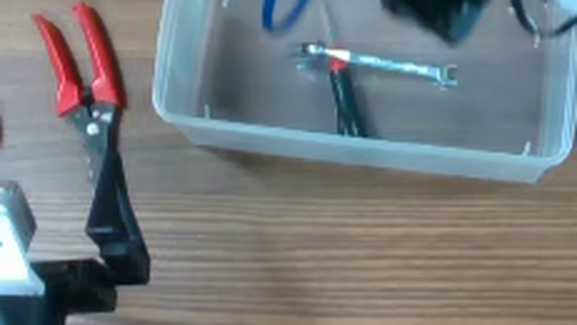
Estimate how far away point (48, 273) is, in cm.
67.9
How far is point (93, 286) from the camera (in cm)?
69.5
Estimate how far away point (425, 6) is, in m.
0.741
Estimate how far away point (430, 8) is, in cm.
74.3
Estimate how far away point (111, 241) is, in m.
0.698
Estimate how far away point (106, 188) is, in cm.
71.3
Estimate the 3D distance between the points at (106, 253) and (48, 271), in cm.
3.8
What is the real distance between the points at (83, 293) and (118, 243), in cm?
3.8
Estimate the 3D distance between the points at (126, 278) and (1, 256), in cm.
8.4
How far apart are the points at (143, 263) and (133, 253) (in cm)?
2.1
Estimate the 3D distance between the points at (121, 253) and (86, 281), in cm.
2.9
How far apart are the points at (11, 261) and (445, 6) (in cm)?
31.7
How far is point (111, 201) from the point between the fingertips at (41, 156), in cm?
8.2
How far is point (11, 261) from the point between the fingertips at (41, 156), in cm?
8.4
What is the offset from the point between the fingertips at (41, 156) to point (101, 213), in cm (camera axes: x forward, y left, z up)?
-5.9, -5.4, -3.3
